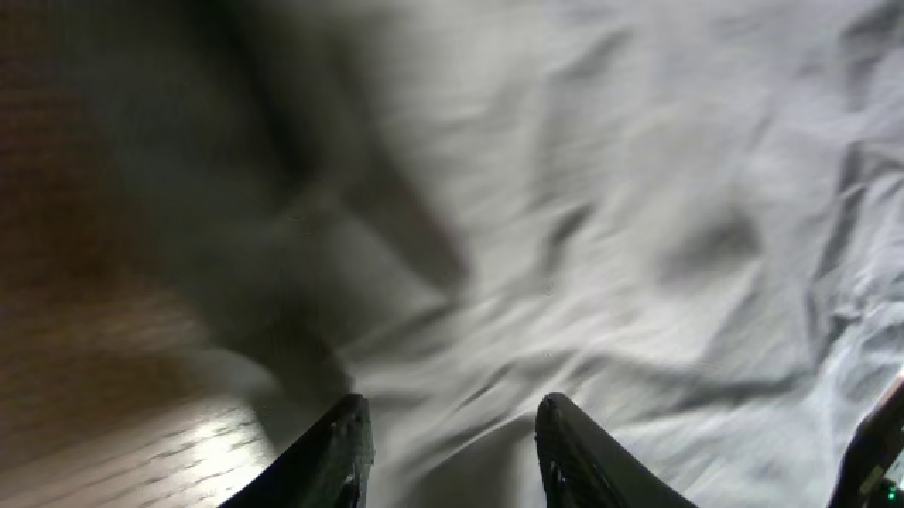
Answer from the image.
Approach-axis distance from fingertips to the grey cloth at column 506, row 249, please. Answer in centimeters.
About 4.9 cm.
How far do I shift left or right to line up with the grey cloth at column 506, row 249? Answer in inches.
0.6 in to the right.
